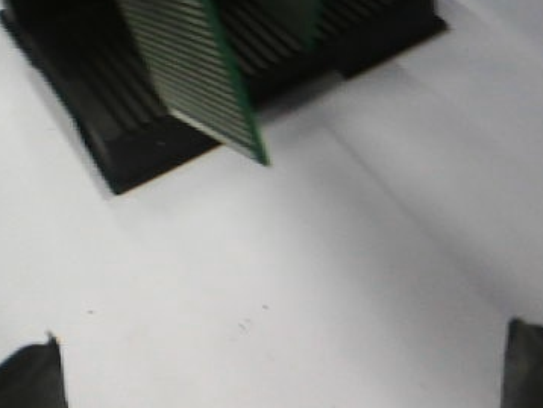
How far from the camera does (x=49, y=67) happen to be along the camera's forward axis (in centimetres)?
49.5

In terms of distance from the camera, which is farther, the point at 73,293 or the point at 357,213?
the point at 357,213

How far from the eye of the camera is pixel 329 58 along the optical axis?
1.605ft

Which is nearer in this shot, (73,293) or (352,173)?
(73,293)

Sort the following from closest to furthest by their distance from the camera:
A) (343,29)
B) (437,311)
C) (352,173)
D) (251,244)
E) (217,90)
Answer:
(217,90), (437,311), (251,244), (352,173), (343,29)

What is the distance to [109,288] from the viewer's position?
416 millimetres

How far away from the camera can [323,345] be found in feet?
1.285

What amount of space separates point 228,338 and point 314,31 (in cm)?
20.5

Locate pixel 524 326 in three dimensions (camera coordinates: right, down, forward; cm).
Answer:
(3.8, 1.8, 11.3)

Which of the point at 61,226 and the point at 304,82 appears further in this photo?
the point at 304,82

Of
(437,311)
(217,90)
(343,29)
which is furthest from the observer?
(343,29)

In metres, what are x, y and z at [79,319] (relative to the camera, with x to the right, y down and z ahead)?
(-0.103, 0.062, 0.405)

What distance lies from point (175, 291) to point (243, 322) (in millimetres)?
43

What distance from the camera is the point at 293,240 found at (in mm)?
431

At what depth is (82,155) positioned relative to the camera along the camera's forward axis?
47.6 centimetres

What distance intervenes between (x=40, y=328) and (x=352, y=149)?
0.213 m

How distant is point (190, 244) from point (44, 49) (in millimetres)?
182

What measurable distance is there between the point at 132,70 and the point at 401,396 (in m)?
0.259

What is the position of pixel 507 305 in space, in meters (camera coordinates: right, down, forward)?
(0.126, 0.054, 0.402)

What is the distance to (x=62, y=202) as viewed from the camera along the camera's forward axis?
1.487 feet

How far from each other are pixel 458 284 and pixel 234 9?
0.242 m

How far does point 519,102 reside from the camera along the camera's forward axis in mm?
488

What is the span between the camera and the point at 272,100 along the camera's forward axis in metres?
0.488
